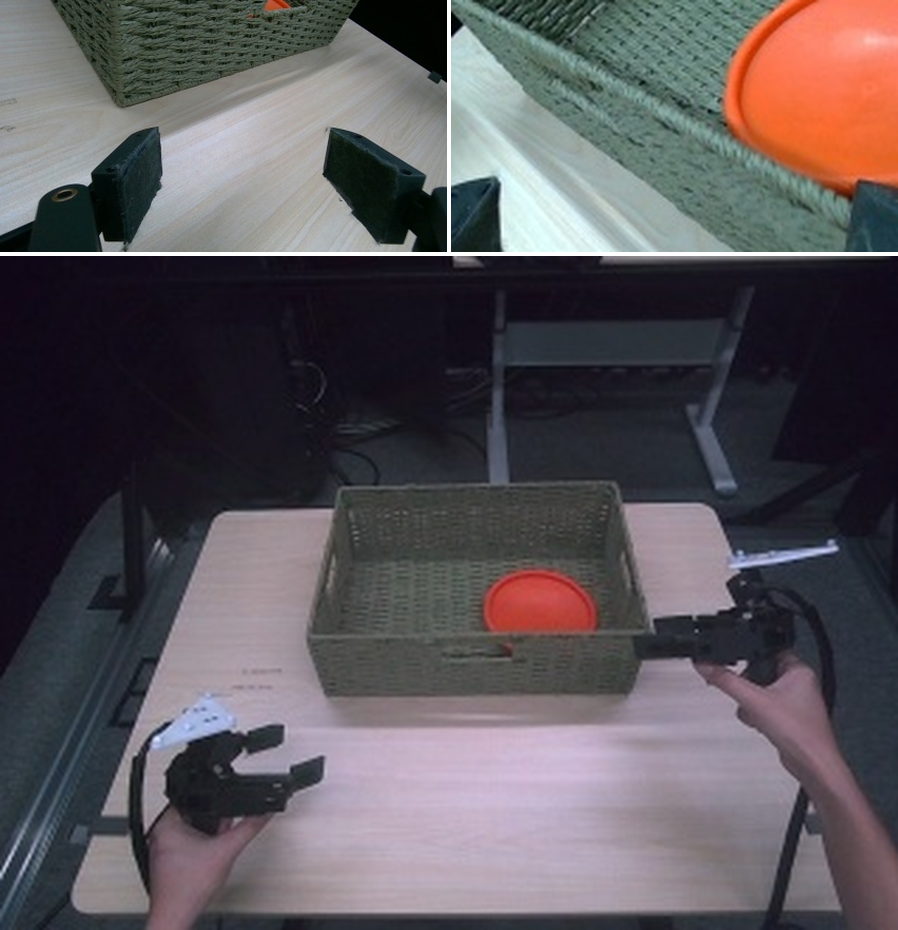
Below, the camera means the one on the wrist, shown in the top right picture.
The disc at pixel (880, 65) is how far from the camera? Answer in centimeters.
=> 27.4 cm
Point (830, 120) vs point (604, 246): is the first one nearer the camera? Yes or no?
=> yes
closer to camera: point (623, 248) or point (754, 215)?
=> point (754, 215)
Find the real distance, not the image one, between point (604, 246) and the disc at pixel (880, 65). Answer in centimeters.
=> 18.1 cm
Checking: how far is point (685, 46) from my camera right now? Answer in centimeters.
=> 38.8 cm
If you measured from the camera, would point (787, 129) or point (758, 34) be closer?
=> point (787, 129)
